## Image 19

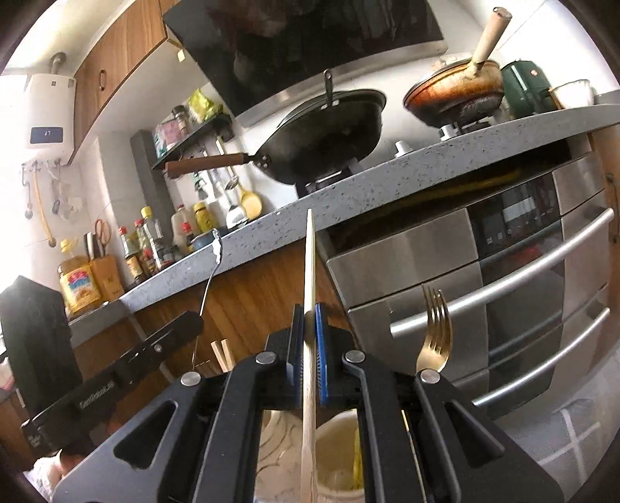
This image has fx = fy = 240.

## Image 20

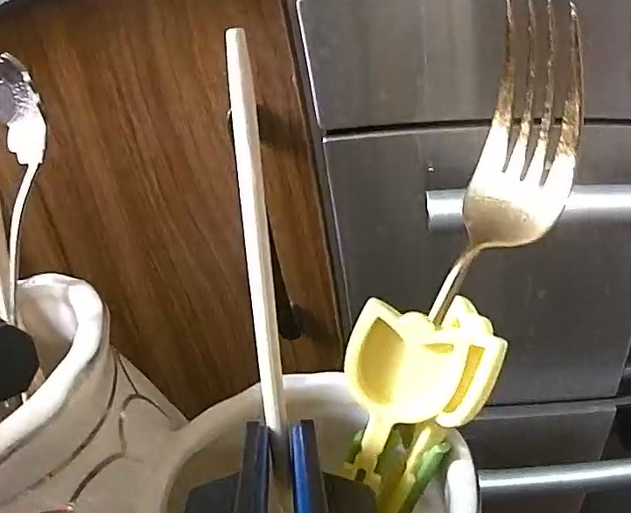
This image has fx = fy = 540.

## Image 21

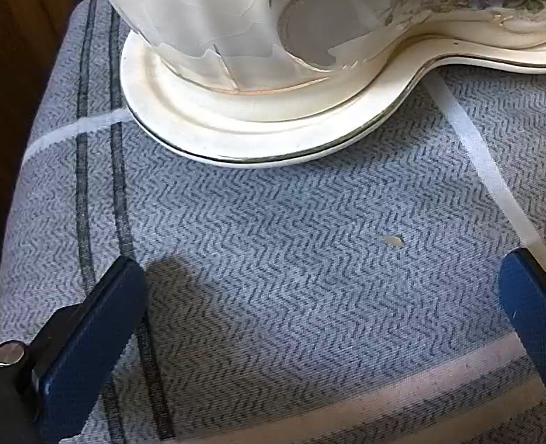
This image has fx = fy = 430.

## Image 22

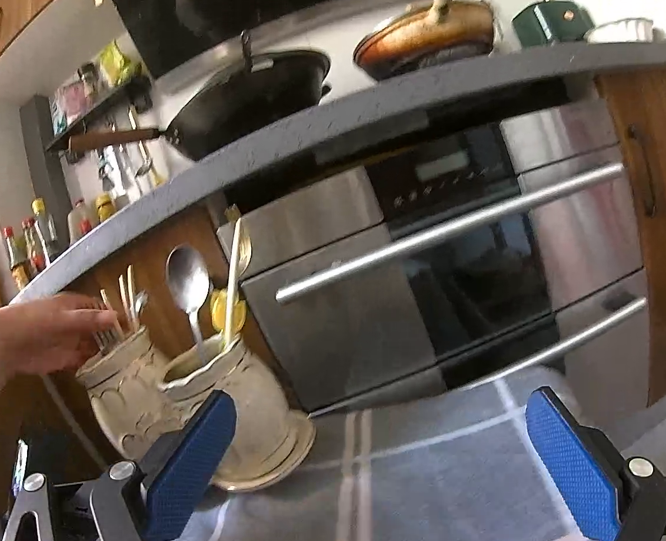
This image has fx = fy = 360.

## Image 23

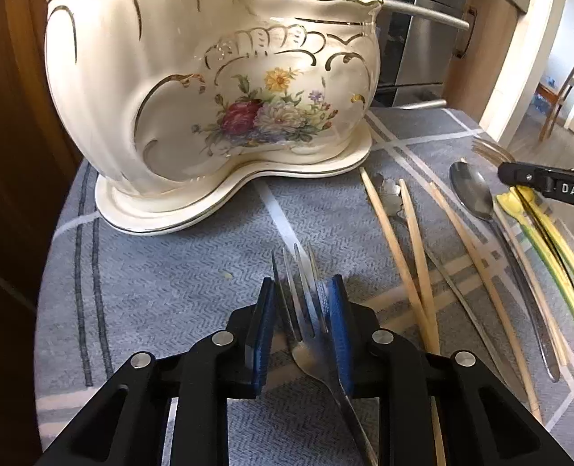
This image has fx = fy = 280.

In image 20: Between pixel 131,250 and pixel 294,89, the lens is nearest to pixel 294,89.
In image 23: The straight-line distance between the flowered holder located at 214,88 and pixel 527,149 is 200 cm.
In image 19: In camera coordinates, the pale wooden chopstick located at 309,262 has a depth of 16 cm.
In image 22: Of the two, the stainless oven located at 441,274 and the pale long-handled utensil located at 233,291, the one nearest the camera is the pale long-handled utensil.
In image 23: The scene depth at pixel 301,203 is 17 cm.
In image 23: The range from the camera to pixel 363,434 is 9 cm.
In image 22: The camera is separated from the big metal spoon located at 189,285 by 27 cm.
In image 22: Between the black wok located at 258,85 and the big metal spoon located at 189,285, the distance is 44 cm.
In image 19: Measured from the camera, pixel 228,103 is 71 cm away.
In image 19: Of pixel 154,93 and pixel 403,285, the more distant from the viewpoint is pixel 154,93.
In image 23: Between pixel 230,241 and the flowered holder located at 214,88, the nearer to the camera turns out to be the flowered holder located at 214,88.
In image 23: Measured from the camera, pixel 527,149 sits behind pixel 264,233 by 106 cm.
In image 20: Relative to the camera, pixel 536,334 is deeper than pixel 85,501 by 23 cm.
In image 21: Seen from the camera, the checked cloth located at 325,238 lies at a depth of 12 cm.
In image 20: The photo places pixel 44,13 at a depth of 26 cm.
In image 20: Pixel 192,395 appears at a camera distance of 40 cm.
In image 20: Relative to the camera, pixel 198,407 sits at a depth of 41 cm.
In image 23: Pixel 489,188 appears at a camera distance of 17 cm.
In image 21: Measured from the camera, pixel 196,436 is 10 cm away.
